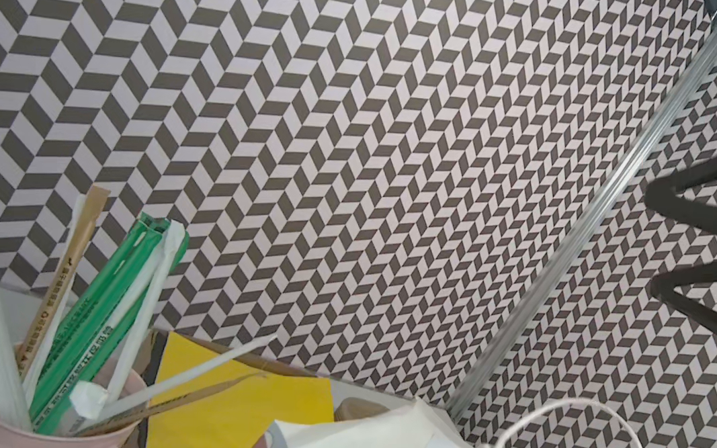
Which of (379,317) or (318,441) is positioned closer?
(318,441)

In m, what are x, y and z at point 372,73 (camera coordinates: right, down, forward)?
(0.030, -0.192, 0.660)

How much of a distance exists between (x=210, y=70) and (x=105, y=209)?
7.76 inches

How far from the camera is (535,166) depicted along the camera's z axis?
2.630ft

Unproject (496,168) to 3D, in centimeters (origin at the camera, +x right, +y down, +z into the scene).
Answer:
(25.0, -9.4, 77.6)

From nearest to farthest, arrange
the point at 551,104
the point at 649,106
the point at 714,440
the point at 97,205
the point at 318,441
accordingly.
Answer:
the point at 318,441, the point at 97,205, the point at 714,440, the point at 551,104, the point at 649,106

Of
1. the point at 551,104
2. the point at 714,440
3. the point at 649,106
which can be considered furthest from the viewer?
the point at 649,106

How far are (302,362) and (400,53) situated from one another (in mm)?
485

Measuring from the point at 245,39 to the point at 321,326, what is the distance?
40.5 centimetres

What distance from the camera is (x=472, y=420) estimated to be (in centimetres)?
93.6

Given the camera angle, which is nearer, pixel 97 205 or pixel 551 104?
pixel 97 205

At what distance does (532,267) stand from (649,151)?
0.335 m

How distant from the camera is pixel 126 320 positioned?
0.415m

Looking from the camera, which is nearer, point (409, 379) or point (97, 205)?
point (97, 205)

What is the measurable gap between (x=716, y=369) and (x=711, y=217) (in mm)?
613

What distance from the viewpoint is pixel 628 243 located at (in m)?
0.797

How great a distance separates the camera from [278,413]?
572 millimetres

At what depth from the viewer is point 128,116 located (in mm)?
609

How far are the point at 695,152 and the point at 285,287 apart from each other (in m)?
0.775

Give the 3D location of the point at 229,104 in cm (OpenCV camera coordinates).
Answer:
(-14.2, -13.1, 62.9)

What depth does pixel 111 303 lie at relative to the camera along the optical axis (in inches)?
16.14

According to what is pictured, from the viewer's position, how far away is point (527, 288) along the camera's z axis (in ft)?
2.966

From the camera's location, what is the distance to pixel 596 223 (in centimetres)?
87.1
